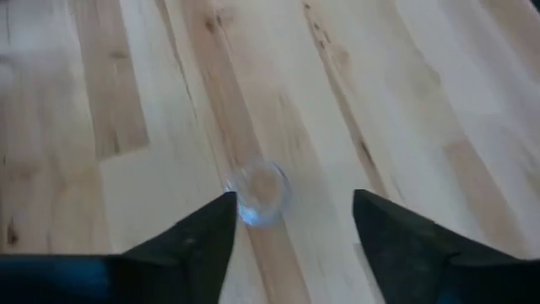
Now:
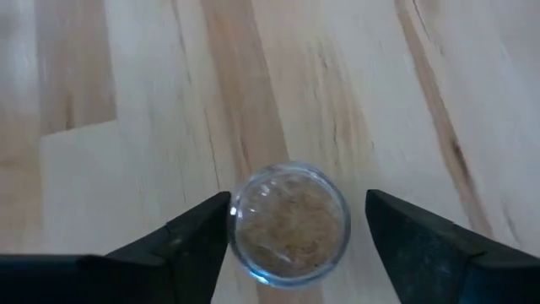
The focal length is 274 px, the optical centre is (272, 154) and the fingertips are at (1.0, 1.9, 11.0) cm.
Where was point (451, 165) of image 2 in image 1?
[361, 156]
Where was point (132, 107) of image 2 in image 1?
[158, 135]
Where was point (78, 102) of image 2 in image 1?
[120, 134]
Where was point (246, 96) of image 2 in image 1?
[233, 125]
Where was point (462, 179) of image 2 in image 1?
[368, 164]
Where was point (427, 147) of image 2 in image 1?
[346, 146]
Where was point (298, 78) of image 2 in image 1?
[266, 111]
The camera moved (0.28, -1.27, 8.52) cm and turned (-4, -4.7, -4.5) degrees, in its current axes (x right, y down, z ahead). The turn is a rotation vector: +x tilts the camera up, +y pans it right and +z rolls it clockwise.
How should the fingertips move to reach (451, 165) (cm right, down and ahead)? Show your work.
In image 1: (361, 156)
Lens distortion: small
Corrected for the turn = (361, 156) rotated by (4, 4.7, 4.5) degrees = (387, 145)
Shift in x = 387 − 451 = -64 px
Pixels from centre = 387 − 272 = 115 px
Depth = (focal length × move right − pixels from centre × move ahead) ÷ shift = (274 × 0.28 − 115 × 8.52) ÷ (-64) = (76.72 − 979.8) ÷ (-64) = -903.08 ÷ (-64) = 14.1 cm
Right of the camera ≈ 9.4 cm
Down from the camera ≈ 0.6 cm
From the fingertips = (right, down, depth) − fingertips = (9.4, 0.6, 14.1) − (1.0, 1.9, 11.0) = (8.4, -1.3, 3.1) cm
Would the fingertips close on that exact spot? no
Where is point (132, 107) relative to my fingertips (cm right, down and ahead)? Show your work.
In image 1: (158, 135)
Lens distortion: small
Corrected for the turn = (158, 135) rotated by (4, 4.7, 4.5) degrees = (185, 109)
Shift in x = 185 − 132 = 53 px
Pixels from centre = 185 − 272 = -87 px
Depth = (focal length × move right − pixels from centre × move ahead) ÷ shift = (274 × 0.28 − (-87) × 8.52) ÷ 53 = (76.72 − (-741.24)) ÷ 53 = 817.96 ÷ 53 = 15.4 cm
Right of the camera = (x − centre x) × depth ÷ focal length = (132 − 272) × 15.4 ÷ 274 = -7.9 cm
Down from the camera = (y − centre y) × depth ÷ focal length = (107 − 154) × 15.4 ÷ 274 = -2.6 cm
From the fingertips = (right, down, depth) − fingertips = (-7.9, -2.6, 15.4) − (1.0, 1.9, 11.0) = (-8.9, -4.5, 4.4) cm
Would the fingertips close on that exact spot? no
